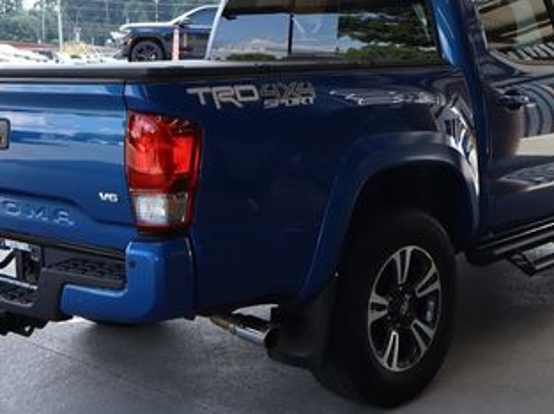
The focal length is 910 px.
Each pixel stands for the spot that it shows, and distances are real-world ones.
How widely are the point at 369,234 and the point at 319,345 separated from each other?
0.48 meters

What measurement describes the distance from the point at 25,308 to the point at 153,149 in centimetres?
86

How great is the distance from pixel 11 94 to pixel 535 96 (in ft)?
8.21

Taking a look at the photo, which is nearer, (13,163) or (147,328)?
(13,163)

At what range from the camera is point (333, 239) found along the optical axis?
337cm

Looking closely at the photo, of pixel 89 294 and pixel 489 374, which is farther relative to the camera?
pixel 489 374

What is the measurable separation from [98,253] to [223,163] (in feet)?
1.87

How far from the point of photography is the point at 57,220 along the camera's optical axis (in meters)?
3.24

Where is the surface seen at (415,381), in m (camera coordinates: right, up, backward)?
(0.58, -0.73, -3.85)

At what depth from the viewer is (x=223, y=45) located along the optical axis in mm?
5037

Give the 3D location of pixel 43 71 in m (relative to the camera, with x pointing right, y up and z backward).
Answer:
(-0.84, 0.48, -3.23)

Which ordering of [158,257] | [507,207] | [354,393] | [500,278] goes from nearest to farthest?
[158,257] < [354,393] < [507,207] < [500,278]

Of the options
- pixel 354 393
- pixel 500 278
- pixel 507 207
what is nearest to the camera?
pixel 354 393

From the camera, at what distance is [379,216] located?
3.65 metres

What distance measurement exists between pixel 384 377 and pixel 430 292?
44cm

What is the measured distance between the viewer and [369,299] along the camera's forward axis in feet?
11.7

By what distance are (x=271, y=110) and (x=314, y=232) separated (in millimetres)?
498

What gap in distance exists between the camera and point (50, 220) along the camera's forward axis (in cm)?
327

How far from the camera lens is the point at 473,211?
4.05 meters

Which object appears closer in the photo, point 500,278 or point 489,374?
point 489,374

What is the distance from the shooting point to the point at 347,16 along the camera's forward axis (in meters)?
4.50

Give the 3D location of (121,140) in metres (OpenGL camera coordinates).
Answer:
(-0.50, 0.21, -2.91)

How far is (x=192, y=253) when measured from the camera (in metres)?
2.94
